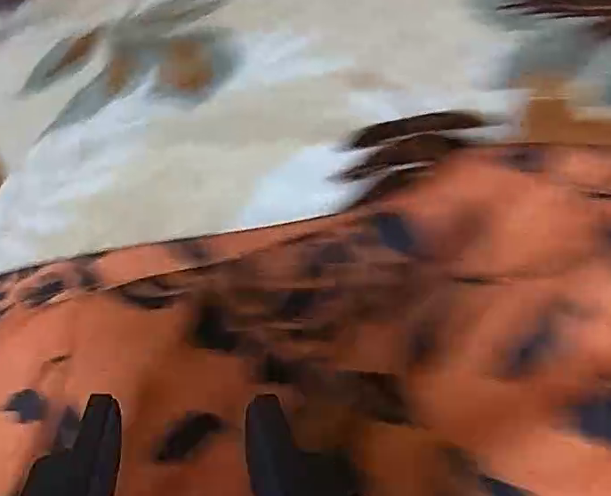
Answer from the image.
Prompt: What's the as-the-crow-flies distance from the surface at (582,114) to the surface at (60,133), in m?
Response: 0.256m.

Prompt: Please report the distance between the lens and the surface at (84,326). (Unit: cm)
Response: 15.8cm.

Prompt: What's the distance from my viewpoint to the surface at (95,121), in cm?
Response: 27.0cm.

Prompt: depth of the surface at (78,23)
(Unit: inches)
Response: 12.3in.

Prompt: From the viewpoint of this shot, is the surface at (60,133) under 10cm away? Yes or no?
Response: No.

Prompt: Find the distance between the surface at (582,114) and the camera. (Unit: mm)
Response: 187mm.

